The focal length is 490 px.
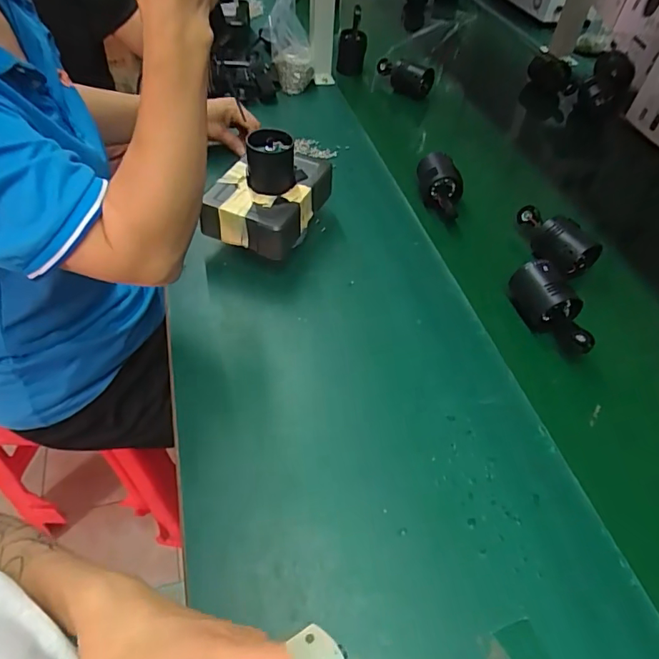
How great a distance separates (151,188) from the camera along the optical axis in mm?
420

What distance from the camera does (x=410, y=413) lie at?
1.580 feet

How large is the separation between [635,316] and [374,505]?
0.841 metres

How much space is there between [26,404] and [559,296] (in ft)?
2.176

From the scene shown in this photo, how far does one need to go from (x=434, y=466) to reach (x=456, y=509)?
0.042m

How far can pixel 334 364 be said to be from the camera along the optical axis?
1.665ft

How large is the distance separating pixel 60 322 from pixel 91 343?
50 mm

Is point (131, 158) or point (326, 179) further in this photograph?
point (326, 179)

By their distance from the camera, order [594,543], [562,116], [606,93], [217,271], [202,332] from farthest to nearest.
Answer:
[562,116]
[606,93]
[217,271]
[202,332]
[594,543]

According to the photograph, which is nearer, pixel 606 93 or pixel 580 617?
pixel 580 617

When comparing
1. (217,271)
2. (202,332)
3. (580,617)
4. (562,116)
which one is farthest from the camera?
(562,116)

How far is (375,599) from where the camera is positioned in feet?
1.222

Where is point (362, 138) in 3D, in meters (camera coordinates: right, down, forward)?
(0.058, -0.336, 0.852)

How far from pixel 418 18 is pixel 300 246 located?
1.273 m

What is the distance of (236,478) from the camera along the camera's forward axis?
43.3cm

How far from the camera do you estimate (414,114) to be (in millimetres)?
1057

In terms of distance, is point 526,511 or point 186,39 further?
point 526,511

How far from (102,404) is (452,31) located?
1.717 metres

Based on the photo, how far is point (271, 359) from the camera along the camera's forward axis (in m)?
0.516

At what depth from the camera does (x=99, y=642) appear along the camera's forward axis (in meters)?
0.226

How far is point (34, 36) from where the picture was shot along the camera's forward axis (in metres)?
0.538

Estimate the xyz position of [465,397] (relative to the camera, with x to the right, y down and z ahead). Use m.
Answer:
(0.140, 0.070, 0.500)

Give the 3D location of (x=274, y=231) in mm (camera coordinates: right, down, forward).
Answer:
(-62, -110, 546)
